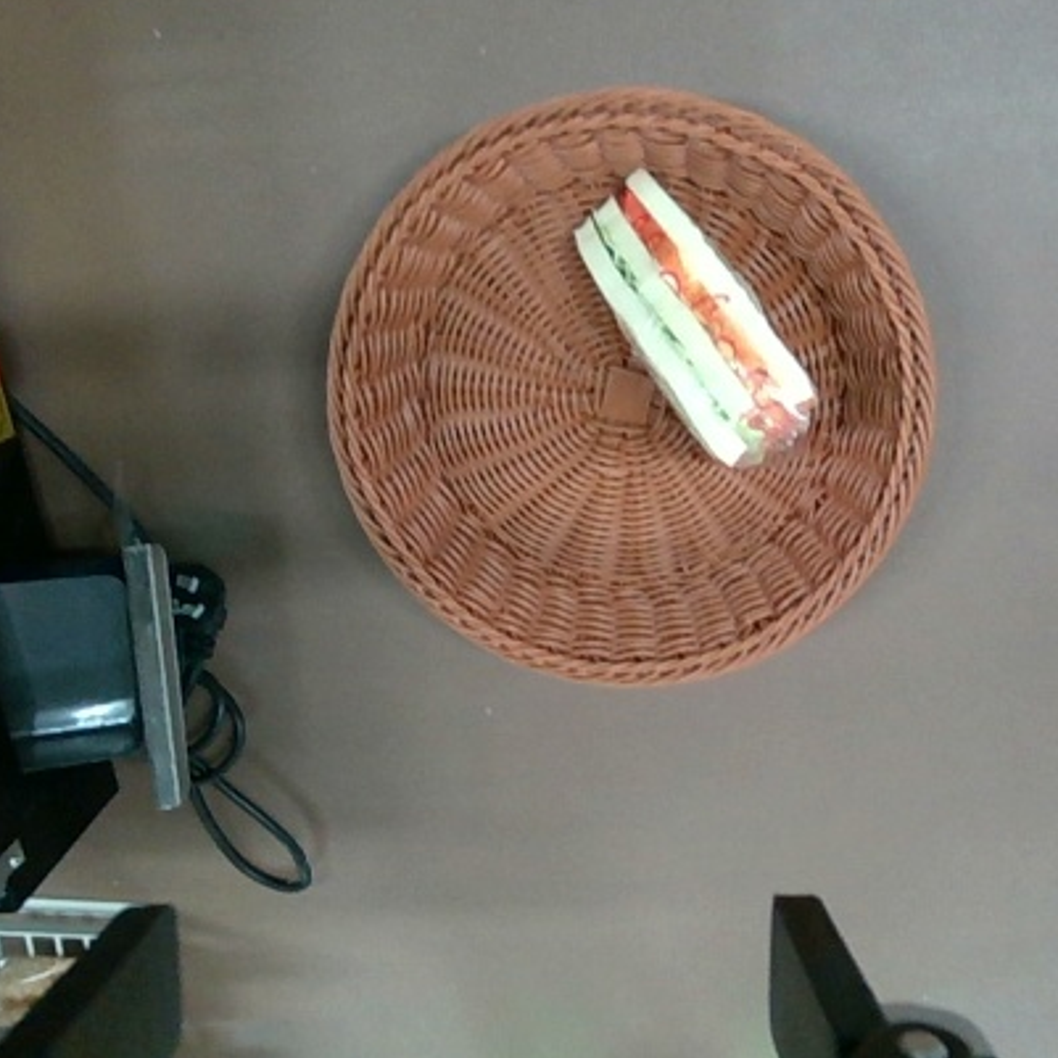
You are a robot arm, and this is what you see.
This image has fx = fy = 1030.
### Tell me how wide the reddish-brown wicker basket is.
29.4 cm

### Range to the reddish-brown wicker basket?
55.2 cm

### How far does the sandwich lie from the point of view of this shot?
44.5 cm

